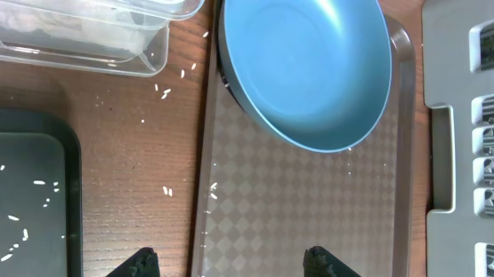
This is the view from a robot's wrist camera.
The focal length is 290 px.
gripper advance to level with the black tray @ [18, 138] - 0.110 m
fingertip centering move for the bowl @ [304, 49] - 0.082 m to the right, then 0.043 m up
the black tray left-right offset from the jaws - 0.143 m to the left
